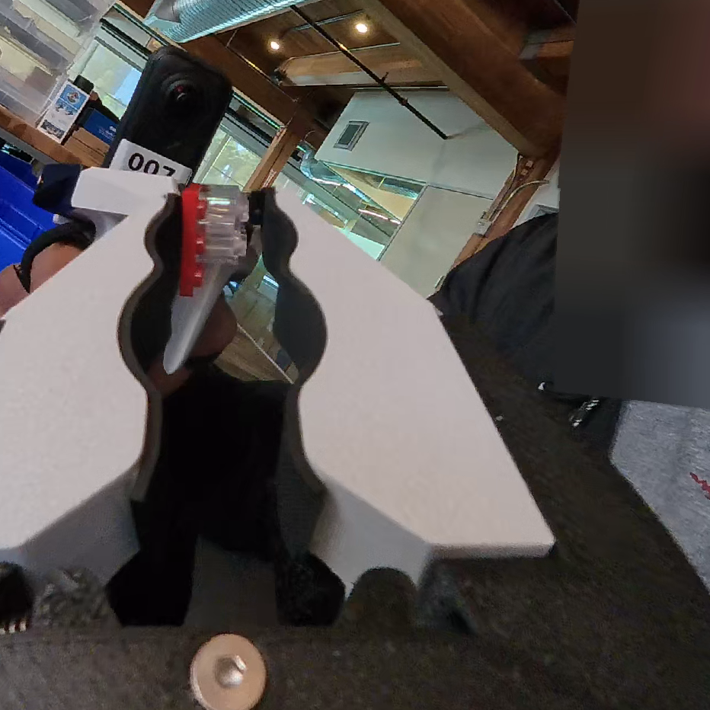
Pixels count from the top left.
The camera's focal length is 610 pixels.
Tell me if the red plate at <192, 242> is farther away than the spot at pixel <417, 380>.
Yep
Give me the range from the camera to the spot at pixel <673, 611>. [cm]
I'd say 7.0 cm.
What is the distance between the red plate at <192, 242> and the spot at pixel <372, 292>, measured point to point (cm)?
~5.4 cm
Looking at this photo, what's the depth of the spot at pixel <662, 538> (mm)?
76 mm, roughly.
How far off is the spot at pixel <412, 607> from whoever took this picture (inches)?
2.7 in.
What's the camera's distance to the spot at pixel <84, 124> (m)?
Approximately 1.503 m.
